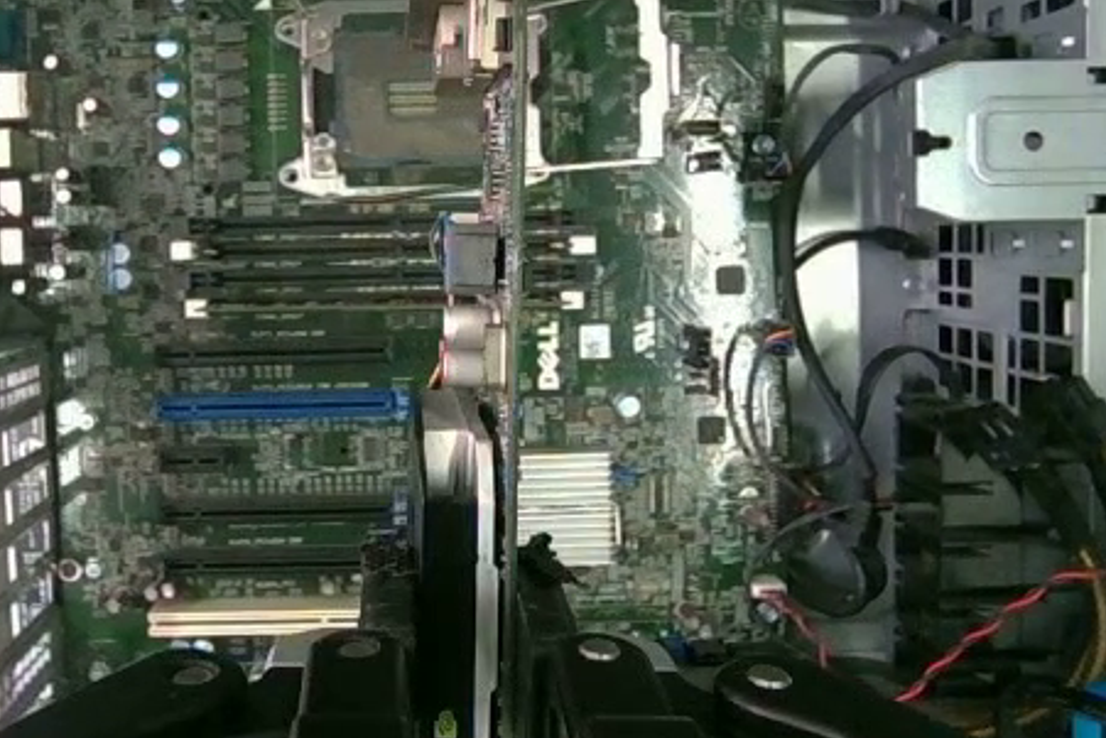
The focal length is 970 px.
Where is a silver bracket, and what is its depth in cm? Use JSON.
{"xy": [1026, 140], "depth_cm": 28.9}
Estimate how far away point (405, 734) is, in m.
0.09
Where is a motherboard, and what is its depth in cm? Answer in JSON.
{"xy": [253, 177], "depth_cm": 37.0}
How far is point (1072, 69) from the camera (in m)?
0.29
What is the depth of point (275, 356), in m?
0.37
